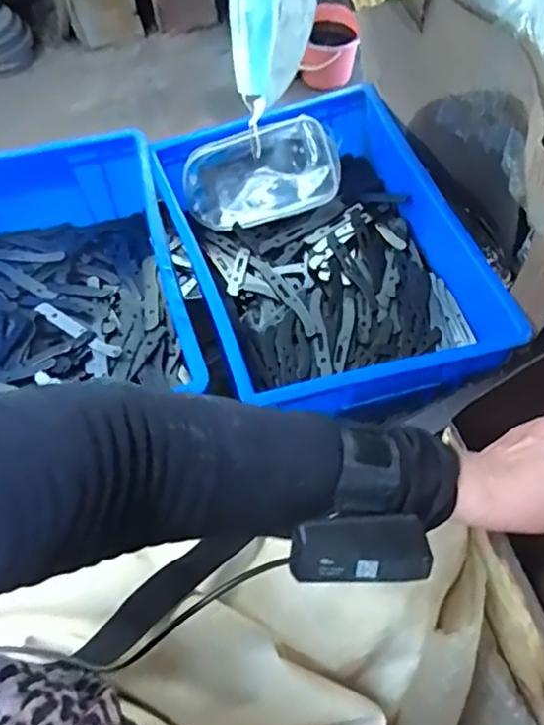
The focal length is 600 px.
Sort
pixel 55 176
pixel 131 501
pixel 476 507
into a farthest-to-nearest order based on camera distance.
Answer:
pixel 55 176, pixel 476 507, pixel 131 501

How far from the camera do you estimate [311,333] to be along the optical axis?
2.248 feet

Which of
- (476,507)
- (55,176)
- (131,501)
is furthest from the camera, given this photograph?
(55,176)

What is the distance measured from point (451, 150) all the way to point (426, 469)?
487 mm

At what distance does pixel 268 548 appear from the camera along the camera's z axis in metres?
0.42

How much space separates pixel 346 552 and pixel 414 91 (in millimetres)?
569

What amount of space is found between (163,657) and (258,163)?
1.920 ft

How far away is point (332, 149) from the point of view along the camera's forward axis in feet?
2.50

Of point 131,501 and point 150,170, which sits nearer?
point 131,501

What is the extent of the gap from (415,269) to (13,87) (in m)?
1.74

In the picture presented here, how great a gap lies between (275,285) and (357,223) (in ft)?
0.45

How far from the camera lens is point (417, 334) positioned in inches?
26.41

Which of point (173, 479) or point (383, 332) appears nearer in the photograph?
point (173, 479)

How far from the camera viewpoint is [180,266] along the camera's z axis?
1202 millimetres

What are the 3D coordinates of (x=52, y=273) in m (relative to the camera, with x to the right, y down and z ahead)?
(-0.269, -0.110, 0.769)

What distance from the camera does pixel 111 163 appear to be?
79.0 cm

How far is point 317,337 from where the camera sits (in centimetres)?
68.2

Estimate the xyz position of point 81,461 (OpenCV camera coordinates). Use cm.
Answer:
(-8.0, 4.2, 26.2)

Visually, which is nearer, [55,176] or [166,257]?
[166,257]

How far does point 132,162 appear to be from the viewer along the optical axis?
798 millimetres

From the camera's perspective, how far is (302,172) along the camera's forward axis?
76.8cm

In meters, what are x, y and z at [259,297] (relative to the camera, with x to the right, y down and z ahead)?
(-0.013, -0.077, 0.727)

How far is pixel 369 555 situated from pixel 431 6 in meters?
0.53
